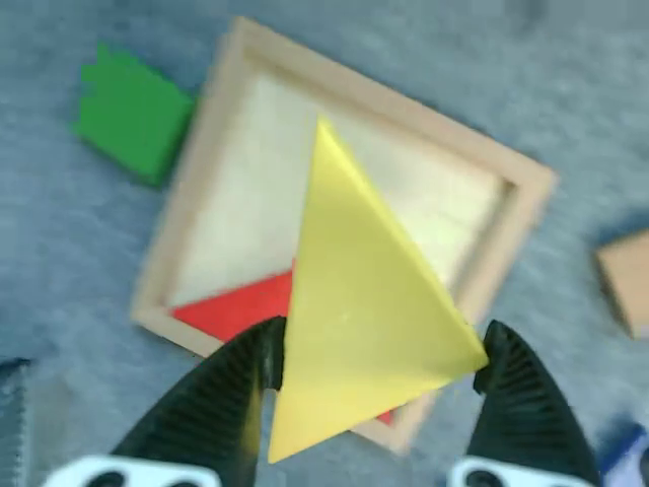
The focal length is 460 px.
<question>Which is further off, the point at (159,437) or the point at (195,225)? Format: JSON</question>
<answer>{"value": "point at (195,225)"}</answer>
<question>How far away does the point at (570,429) sit from the point where this was shot? Report lengths in millimeters. Format: JSON</question>
<answer>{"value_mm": 82}</answer>
<question>Hey, which is nearer the camera, the point at (219,371) or the point at (58,28)? Format: JSON</question>
<answer>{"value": "point at (219,371)"}</answer>
<question>How far off is the point at (155,262) from whoever took this picture? Report lengths in millimeters. Format: JSON</question>
<answer>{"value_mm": 176}</answer>
<question>Can you tell how far the point at (602,146) is from the camera? Report lengths in millimeters. Format: JSON</question>
<answer>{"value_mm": 164}</answer>
<question>What is the direct line distance between the point at (219,371) and the point at (58,28)? Report lengths in millimeters. Format: JSON</question>
<answer>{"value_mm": 157}</answer>
